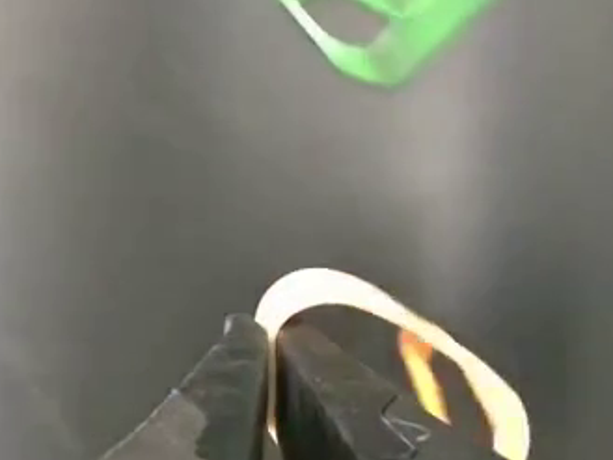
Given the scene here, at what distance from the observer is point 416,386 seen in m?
0.173

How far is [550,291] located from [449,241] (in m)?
0.029

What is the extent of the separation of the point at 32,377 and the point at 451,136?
0.148 m

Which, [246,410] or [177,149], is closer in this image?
[246,410]

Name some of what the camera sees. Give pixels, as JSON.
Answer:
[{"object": "pale yellow rubber band", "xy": [395, 343]}]

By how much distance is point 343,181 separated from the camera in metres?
0.176

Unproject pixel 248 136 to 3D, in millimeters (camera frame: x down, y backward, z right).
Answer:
(-28, -179, -18)

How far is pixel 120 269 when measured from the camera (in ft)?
0.597

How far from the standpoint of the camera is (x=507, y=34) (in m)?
0.173

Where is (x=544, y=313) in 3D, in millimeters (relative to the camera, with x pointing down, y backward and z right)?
(22, -171, 62)

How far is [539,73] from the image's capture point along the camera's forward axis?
0.566 feet

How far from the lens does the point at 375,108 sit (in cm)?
17.6

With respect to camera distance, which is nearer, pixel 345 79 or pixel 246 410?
pixel 246 410

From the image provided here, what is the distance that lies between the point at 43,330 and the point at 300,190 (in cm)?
9.4

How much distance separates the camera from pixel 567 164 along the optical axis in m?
0.171

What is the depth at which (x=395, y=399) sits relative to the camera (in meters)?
0.075

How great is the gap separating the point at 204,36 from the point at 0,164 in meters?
0.079
